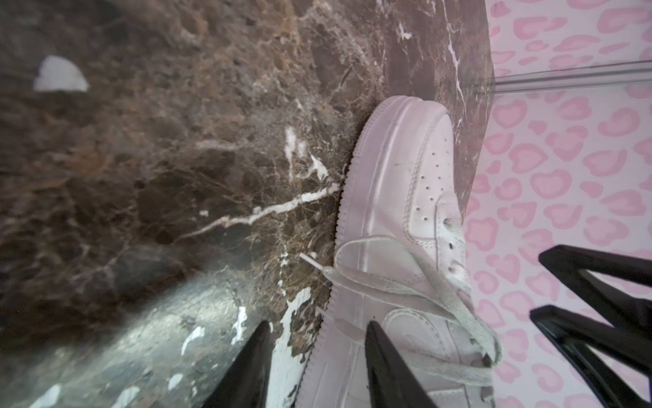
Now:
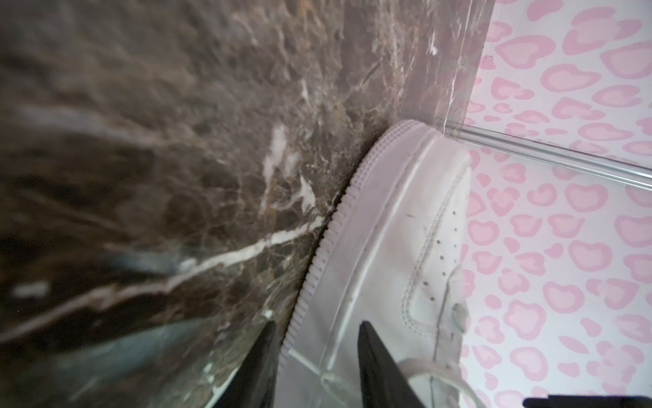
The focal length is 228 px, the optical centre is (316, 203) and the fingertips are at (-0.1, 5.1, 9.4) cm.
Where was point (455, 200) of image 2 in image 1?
[432, 144]
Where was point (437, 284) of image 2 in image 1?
[427, 207]
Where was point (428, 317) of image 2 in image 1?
[425, 232]
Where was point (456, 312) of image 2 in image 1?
[448, 225]
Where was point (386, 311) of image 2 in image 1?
[392, 235]
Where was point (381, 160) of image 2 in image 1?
[371, 132]
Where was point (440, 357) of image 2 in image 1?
[443, 259]
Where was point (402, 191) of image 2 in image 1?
[389, 149]
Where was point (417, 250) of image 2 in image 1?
[406, 186]
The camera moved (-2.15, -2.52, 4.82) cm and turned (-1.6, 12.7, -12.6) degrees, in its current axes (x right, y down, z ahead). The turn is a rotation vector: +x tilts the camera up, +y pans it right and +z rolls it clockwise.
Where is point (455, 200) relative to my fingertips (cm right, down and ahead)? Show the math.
In image 1: (432, 144)
Lens distortion: small
Corrected for the turn = (432, 144) rotated by (1.6, -12.7, 12.6) degrees = (384, 162)
Parallax in x = 384 - 455 = -71 px
Pixels from centre = 384 - 316 = 68 px
Depth = (focal length * move right - pixels from centre * move ahead) / parallax = (228 * (-2.15) - 68 * 4.82) / (-71) = (-490.2 - 327.76) / (-71) = -817.96 / (-71) = 11.5 cm
Right of the camera = (x - centre x) * depth / focal length = (455 - 316) * 11.5 / 228 = 7.0 cm
Down from the camera = (y - centre y) * depth / focal length = (200 - 203) * 11.5 / 228 = -0.2 cm
From the fingertips = (right, down, depth) - fingertips = (7.0, -0.2, 11.5) - (-0.1, 5.1, 9.4) = (7.1, -5.3, 2.1) cm
If I closed now, would that point be between the fingertips? no
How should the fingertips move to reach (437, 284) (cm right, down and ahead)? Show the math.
In image 1: (427, 207)
Lens distortion: small
Corrected for the turn = (427, 207) rotated by (1.6, -12.7, 12.6) degrees = (367, 218)
Parallax in x = 367 - 437 = -70 px
Pixels from centre = 367 - 316 = 51 px
Depth = (focal length * move right - pixels from centre * move ahead) / parallax = (228 * (-2.15) - 51 * 4.82) / (-70) = (-490.2 - 245.82) / (-70) = -736.02 / (-70) = 10.5 cm
Right of the camera: about 5.6 cm
Down from the camera: about 3.5 cm
From the fingertips = (right, down, depth) - fingertips = (5.6, 3.5, 10.5) - (-0.1, 5.1, 9.4) = (5.7, -1.6, 1.1) cm
If I closed now, would that point be between the fingertips? no
